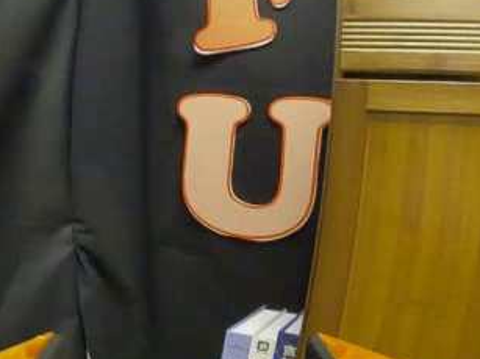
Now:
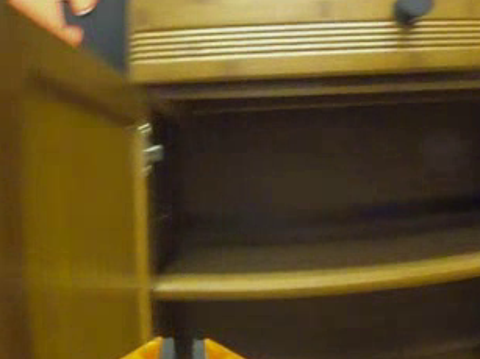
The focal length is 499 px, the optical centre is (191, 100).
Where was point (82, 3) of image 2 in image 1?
out of view
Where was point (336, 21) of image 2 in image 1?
out of view
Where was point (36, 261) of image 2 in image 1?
moved
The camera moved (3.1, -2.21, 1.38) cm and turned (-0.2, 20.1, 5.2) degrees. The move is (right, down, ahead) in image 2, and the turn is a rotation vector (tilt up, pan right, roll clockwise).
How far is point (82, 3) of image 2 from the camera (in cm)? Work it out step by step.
In image 1: out of view, so can't triangulate
Depth by eye ≈ 94.6 cm
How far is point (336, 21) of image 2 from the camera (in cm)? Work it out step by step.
In image 1: out of view, so can't triangulate
Depth by eye ≈ 47.0 cm
